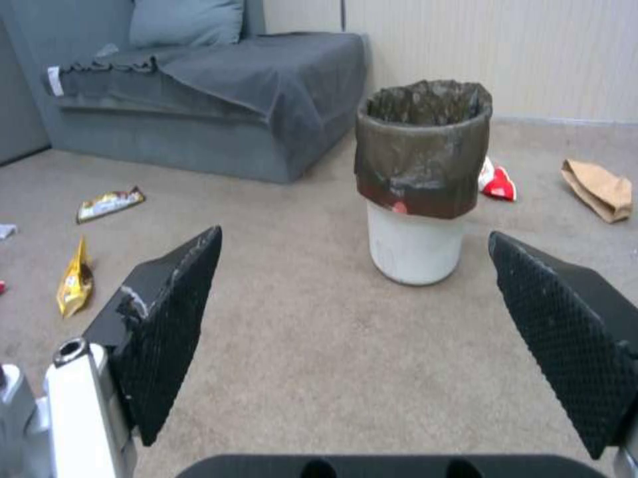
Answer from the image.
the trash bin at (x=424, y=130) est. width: 225 mm.
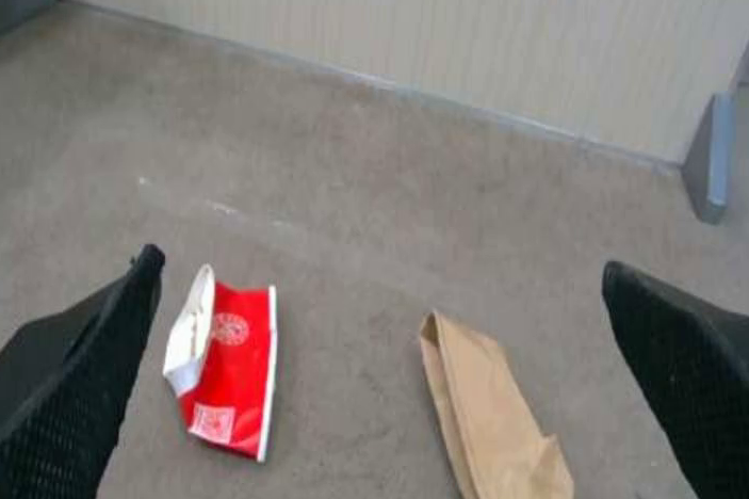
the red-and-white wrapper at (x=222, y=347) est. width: 104 mm.
